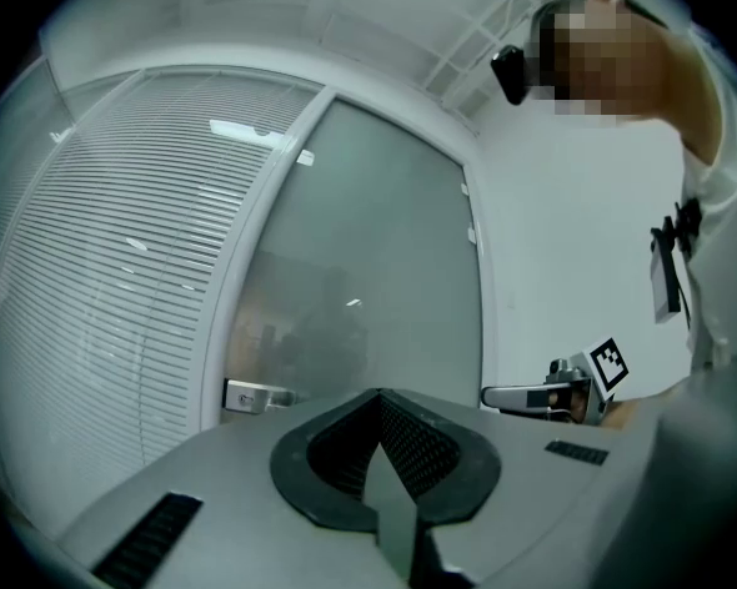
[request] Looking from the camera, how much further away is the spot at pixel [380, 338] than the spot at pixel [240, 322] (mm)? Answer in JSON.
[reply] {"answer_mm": 139}
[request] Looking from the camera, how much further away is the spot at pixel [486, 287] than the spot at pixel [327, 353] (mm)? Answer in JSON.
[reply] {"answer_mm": 296}
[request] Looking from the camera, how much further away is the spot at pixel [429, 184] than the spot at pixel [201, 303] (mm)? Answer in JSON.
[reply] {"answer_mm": 466}
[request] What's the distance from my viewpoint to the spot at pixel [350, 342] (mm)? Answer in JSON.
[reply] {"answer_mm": 482}
